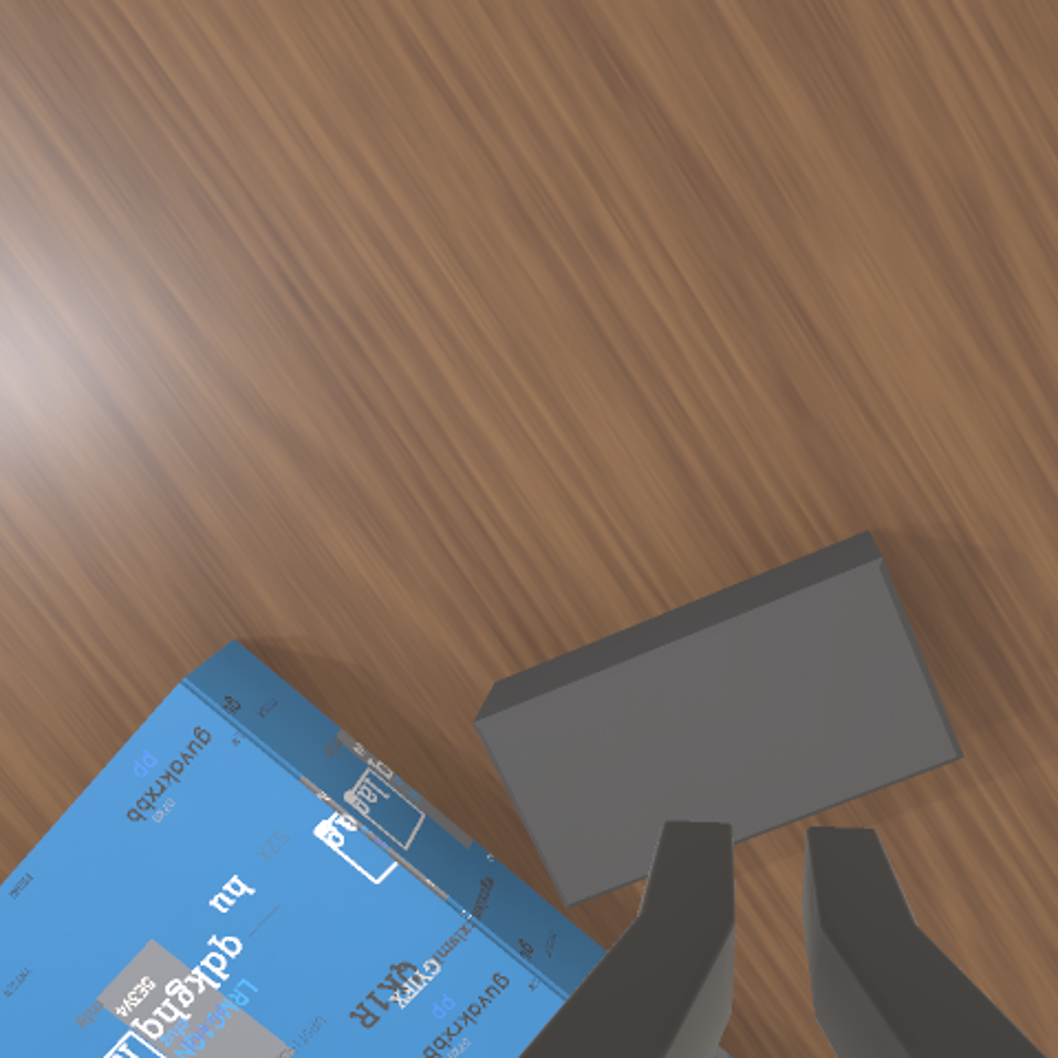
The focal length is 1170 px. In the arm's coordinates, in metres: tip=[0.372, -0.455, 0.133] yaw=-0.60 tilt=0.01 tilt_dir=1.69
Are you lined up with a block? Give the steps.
Block: pixel (719, 717)
Where the gripper would land: (755, 693)
Error right in the picture ≈ -0.006 m
Error up in the picture ≈ -0.005 m
Picture right, in the arm's axes = (cos(yaw), sin(yaw)) = (cos(-0.60), sin(-0.60)) = (0.825, -0.565)
Picture up, in the arm's axes = (-sin(yaw), cos(yaw)) = (0.565, 0.825)
Move = error right × picture right + error up × picture up = -0.006 × (0.825, -0.565) + (-0.005) × (0.565, 0.825) = (-0.008, -0.001) m
Goal = tip + move = (0.372, -0.455) + (-0.008, -0.001) = (0.364, -0.456) m
Distance to move = √((-0.008)² + (-0.001)²) = 0.008 m
Lined up (within 0.02 m)? 0.008 < 0.02, so yes
